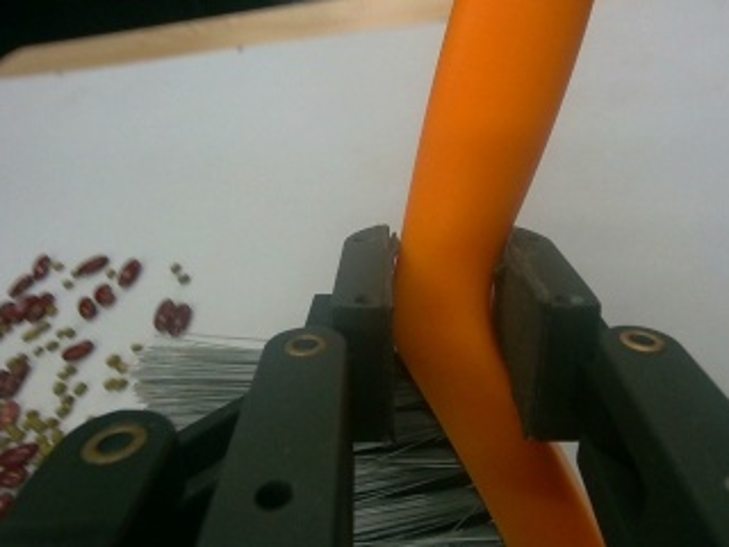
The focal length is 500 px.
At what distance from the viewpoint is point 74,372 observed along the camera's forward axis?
23.0 cm

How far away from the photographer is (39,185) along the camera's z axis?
0.349 metres

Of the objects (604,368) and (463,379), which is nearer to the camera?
(604,368)

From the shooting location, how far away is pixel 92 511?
0.052 m

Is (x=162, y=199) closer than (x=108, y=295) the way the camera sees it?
No

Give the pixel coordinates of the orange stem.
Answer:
(472, 229)

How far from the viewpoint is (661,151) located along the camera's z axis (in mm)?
196

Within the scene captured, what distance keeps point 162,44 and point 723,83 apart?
1.501 feet

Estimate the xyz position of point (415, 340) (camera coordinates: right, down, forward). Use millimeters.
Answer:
(10, 13, 96)

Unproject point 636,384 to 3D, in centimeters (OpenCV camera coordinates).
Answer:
(3.6, 1.5, 6.2)

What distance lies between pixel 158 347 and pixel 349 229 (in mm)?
98

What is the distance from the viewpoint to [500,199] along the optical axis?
3.37 inches

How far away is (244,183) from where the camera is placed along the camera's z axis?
27.6cm

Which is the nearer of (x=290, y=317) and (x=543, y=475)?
(x=543, y=475)

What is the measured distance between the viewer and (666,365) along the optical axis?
6.5 centimetres

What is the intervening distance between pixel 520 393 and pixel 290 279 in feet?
0.490

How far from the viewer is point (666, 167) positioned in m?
0.190

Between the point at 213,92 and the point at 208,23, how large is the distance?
0.169 m
